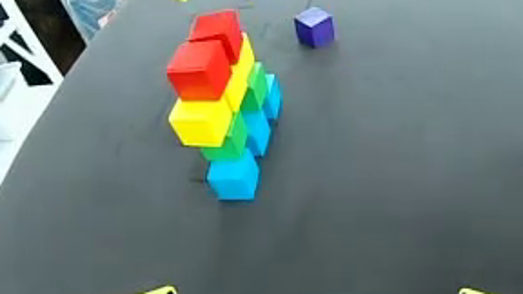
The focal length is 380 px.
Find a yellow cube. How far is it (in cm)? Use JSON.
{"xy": [202, 124], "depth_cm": 24.4}
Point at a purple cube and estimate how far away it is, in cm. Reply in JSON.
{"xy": [316, 24], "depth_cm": 38.7}
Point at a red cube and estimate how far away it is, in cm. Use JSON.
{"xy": [198, 66], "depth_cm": 22.7}
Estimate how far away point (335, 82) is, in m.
0.371
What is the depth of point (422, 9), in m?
0.430
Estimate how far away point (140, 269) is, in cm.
27.7
